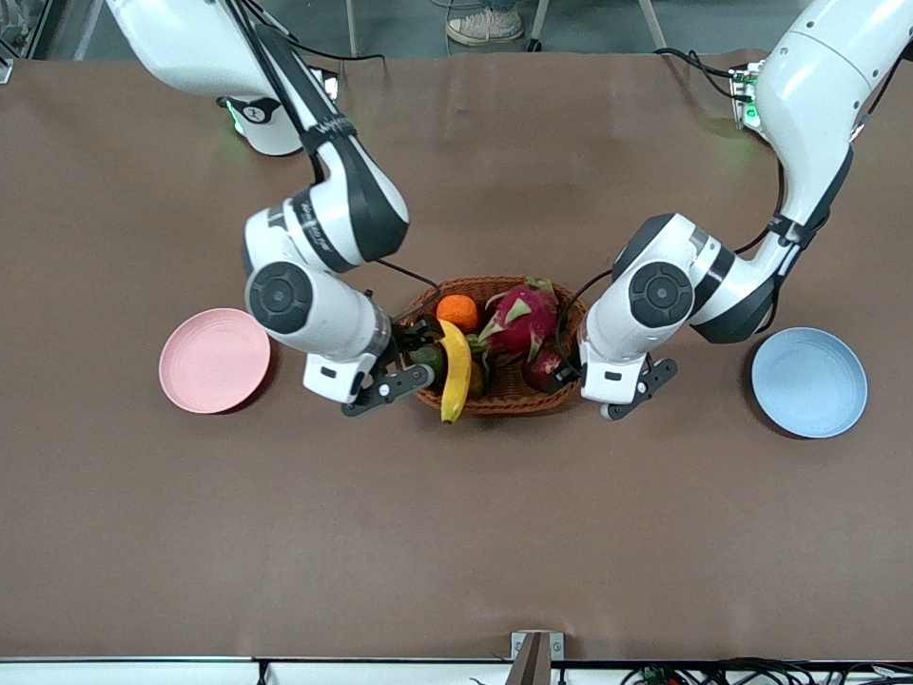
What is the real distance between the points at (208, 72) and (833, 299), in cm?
105.0
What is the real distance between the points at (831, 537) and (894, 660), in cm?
19.1
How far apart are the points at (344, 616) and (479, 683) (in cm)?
23.5
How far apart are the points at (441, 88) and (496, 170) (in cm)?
24.7
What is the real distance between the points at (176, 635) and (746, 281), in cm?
99.2
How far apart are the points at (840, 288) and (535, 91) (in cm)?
72.9
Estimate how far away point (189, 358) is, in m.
1.14
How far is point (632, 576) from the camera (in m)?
1.00
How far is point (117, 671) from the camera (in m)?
0.96
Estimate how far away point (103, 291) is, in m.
1.19
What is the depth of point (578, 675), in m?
0.97
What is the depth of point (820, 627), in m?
0.97
